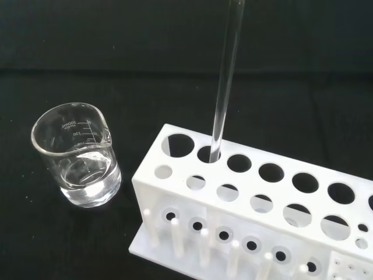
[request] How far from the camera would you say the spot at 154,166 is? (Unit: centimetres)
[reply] roughly 31 cm
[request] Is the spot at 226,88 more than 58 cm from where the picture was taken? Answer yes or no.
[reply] no
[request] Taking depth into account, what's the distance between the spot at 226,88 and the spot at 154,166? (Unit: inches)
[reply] roughly 4 in
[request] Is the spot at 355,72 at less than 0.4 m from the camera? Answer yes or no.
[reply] no
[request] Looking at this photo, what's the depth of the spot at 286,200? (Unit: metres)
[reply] roughly 0.29 m
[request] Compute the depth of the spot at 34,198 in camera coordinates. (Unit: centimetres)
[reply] roughly 40 cm
